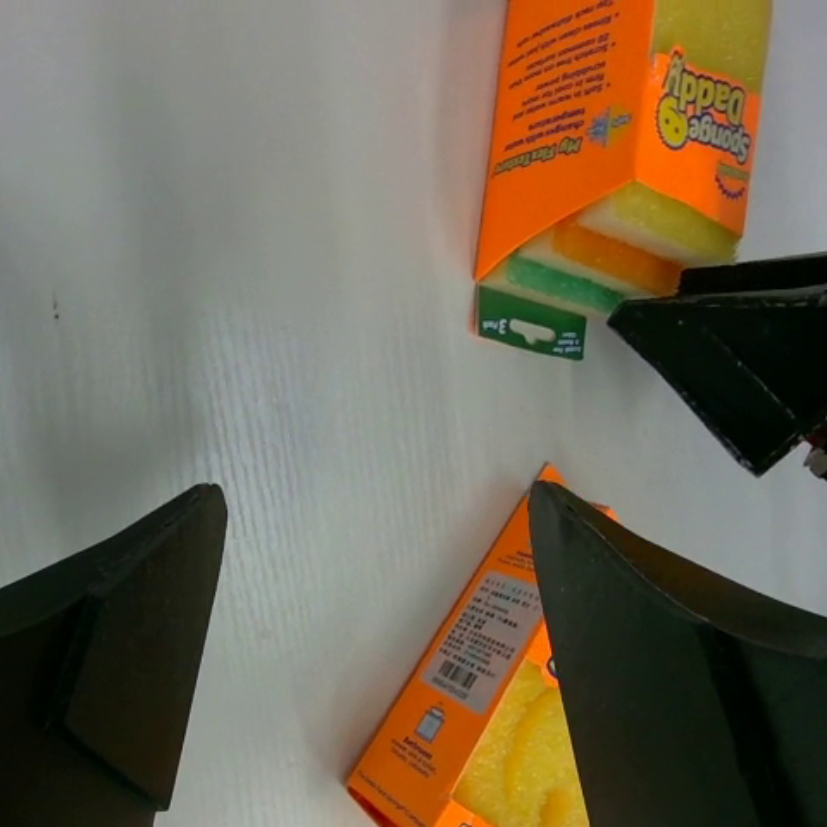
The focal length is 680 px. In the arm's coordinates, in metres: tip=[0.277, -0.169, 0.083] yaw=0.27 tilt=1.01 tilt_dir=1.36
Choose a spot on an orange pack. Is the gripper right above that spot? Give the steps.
Orange pack: pixel (605, 107)
Going straight down, the gripper lands at: (243, 474)
Gap right in the image: about 0.100 m
Gap up in the image: about 0.115 m
Image right, in the arm's axes = (cos(yaw), sin(yaw)) = (cos(0.27), sin(0.27)) = (0.964, 0.267)
Image up, in the arm's axes = (-sin(yaw), cos(yaw)) = (-0.267, 0.964)
Move = gap right * image right + gap up * image up = 0.100 * (0.964, 0.267) + 0.115 * (-0.267, 0.964) = (0.066, 0.138) m
New position = tip + move = (0.277, -0.169) + (0.066, 0.138) = (0.343, -0.031) m
Length of the move = sqrt(0.066^2 + 0.138^2) = 0.153 m
Lined up (within 0.02 m)? 0.153 >= 0.02, so no
